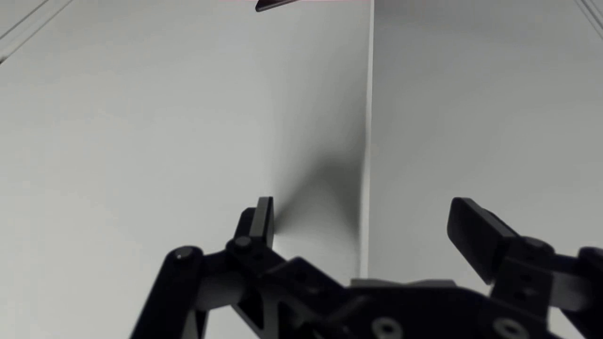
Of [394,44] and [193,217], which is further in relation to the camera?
[394,44]

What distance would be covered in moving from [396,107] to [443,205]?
0.695 feet

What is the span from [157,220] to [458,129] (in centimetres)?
51.8

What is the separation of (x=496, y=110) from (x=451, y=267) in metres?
0.361

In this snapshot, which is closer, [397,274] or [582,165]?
[397,274]

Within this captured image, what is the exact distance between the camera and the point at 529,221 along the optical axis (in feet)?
1.570

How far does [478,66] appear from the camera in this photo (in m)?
0.709

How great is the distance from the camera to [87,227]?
0.402 metres

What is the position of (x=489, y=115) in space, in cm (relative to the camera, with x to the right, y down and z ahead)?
(36.6, -10.3, 61.2)

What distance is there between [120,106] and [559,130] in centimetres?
78.4

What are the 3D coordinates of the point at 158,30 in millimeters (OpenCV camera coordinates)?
(-276, -277, 646)

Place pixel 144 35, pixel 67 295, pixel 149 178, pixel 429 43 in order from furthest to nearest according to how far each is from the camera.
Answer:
pixel 429 43 → pixel 144 35 → pixel 149 178 → pixel 67 295

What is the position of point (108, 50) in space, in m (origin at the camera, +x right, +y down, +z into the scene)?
(-0.349, -0.221, 0.599)

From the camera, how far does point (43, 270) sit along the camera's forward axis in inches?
14.54

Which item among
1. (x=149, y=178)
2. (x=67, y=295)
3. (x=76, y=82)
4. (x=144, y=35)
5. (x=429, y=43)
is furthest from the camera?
(x=429, y=43)

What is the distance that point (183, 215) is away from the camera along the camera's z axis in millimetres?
420

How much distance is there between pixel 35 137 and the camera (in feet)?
1.545

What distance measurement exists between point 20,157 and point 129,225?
7.90 inches

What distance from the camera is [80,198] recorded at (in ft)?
1.390

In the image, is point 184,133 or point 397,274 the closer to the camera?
point 397,274

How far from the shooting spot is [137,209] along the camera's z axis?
16.58 inches

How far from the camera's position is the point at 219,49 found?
24.48 inches

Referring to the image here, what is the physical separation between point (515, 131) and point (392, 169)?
0.877 feet
